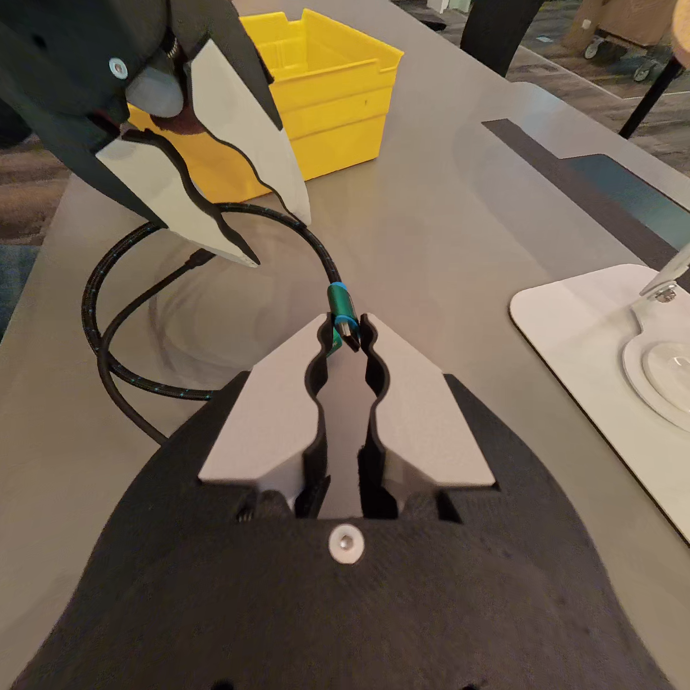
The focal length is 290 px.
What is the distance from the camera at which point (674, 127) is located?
2.010 meters

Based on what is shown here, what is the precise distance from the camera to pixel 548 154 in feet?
1.319

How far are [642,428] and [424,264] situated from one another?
0.666 feet

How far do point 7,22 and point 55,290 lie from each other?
0.220 meters

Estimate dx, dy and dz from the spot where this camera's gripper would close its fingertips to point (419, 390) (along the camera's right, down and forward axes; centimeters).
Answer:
(2.2, 2.9, -6.4)

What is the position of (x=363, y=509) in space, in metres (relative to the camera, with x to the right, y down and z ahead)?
(0.011, 0.098, 0.172)

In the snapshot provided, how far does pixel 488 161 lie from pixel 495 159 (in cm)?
1.3

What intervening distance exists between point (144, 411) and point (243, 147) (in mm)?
179

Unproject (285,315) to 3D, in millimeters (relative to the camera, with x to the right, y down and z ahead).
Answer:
(-51, -25, 248)

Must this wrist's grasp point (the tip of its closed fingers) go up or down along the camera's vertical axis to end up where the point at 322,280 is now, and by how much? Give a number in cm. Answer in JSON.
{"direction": "up", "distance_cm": 4.5}

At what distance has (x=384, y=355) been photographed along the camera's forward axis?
10.2 centimetres

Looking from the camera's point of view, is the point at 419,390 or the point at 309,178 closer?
the point at 419,390

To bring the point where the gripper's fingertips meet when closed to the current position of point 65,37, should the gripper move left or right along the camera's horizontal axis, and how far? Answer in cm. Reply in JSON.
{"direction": "left", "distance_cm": 10.3}

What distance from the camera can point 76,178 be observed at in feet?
1.152

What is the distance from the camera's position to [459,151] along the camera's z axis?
0.402m

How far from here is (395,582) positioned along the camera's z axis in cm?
4.5

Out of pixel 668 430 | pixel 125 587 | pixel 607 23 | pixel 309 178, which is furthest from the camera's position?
pixel 607 23

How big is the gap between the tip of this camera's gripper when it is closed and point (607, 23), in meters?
4.231

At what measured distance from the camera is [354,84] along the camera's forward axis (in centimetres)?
29.4

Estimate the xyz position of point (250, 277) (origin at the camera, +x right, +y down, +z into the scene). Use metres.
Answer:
(-0.088, -0.063, 0.271)

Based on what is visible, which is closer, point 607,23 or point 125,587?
point 125,587

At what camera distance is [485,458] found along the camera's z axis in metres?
0.068

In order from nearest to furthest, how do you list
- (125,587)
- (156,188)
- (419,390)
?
(125,587)
(419,390)
(156,188)

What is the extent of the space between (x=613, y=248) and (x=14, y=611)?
52.3 cm

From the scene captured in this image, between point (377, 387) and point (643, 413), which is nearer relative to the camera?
point (377, 387)

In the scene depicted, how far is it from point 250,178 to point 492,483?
35.4 centimetres

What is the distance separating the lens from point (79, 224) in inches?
12.06
